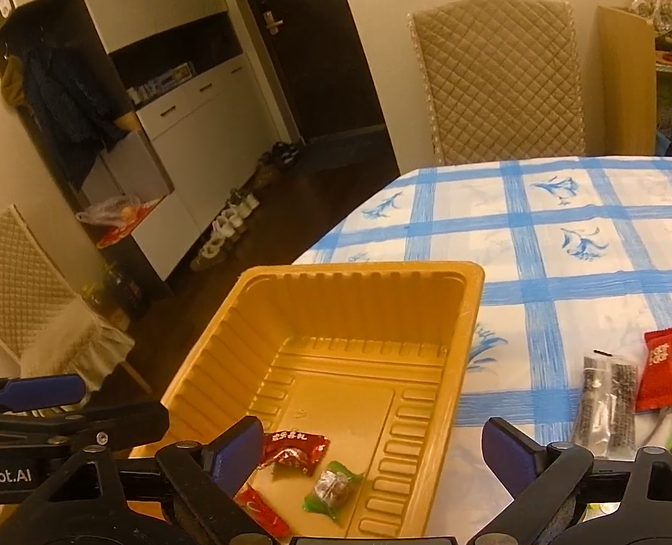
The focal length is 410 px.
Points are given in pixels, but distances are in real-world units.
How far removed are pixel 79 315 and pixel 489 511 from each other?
64.49 inches

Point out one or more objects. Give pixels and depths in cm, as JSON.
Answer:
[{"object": "red packet", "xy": [661, 367], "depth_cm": 20.9}]

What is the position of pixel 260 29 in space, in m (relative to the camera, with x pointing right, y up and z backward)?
(-0.589, 1.823, -2.715)

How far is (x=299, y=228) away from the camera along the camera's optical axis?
7.163 ft

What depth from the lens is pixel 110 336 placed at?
138.4cm

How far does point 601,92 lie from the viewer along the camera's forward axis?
1026 millimetres

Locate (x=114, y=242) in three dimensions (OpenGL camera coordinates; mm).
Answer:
(-1107, 178, -1880)

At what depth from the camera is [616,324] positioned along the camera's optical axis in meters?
0.278

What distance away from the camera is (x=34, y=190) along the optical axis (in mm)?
1627

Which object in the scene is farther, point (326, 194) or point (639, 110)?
point (326, 194)

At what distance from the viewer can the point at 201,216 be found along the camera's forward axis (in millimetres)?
2309

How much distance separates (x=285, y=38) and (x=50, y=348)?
255.8cm

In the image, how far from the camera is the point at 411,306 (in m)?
0.319

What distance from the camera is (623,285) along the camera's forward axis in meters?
0.304

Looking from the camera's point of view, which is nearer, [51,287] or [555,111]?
[555,111]

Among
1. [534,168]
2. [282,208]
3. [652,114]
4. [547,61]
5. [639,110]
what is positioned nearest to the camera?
[534,168]

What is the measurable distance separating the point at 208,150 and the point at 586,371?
2.477 meters

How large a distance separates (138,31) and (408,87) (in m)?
1.614
